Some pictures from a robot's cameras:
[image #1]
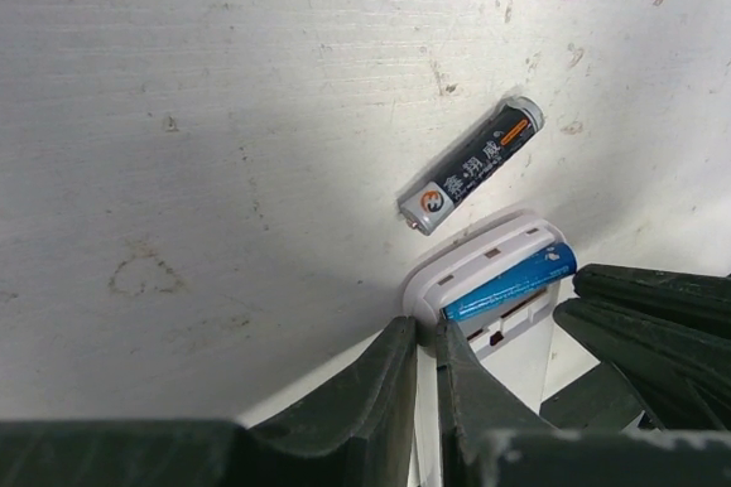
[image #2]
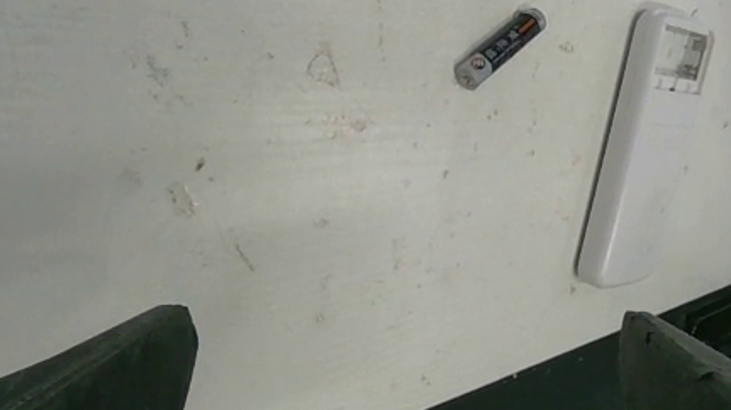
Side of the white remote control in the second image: right.
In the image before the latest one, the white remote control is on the right.
